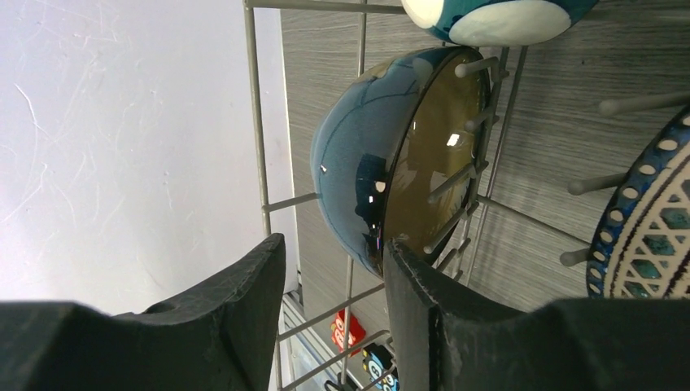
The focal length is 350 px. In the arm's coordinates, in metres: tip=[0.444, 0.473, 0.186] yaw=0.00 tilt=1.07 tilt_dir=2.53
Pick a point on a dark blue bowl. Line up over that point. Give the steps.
Dark blue bowl: at (359, 154)
Going straight down, the gripper lands at: (357, 235)
Offset right in the picture ≈ 0.003 m
Offset up in the picture ≈ 0.038 m
Picture right, in the arm's axes = (cos(yaw), sin(yaw)) = (cos(0.00), sin(0.00)) = (1.000, 0.000)
Picture up, in the arm's axes = (-sin(yaw), cos(yaw)) = (0.000, 1.000)
Move = offset right * picture right + offset up * picture up = 0.003 * (1.000, 0.000) + 0.038 * (0.000, 1.000) = (0.003, 0.038) m
Goal = tip + move = (0.444, 0.473) + (0.003, 0.038) = (0.447, 0.511) m
Distance to move = sqrt(0.003^2 + 0.038^2) = 0.038 m
Lined up to begin with (within 0.02 m)? 0.038 >= 0.02, so no
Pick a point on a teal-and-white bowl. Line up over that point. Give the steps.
Teal-and-white bowl: at (488, 17)
Going straight down, the gripper lands at: (357, 235)
Offset right in the picture ≈ 0.031 m
Offset up in the picture ≈ 0.086 m
Picture right, in the arm's axes = (cos(yaw), sin(yaw)) = (cos(0.00), sin(0.00)) = (1.000, 0.000)
Picture up, in the arm's axes = (-sin(yaw), cos(yaw)) = (0.000, 1.000)
Move = offset right * picture right + offset up * picture up = 0.031 * (1.000, 0.000) + 0.086 * (0.000, 1.000) = (0.031, 0.086) m
Goal = tip + move = (0.444, 0.473) + (0.031, 0.086) = (0.475, 0.559) m
Distance to move = sqrt(0.031^2 + 0.086^2) = 0.091 m
Lined up to begin with (within 0.02 m)? 0.091 >= 0.02, so no
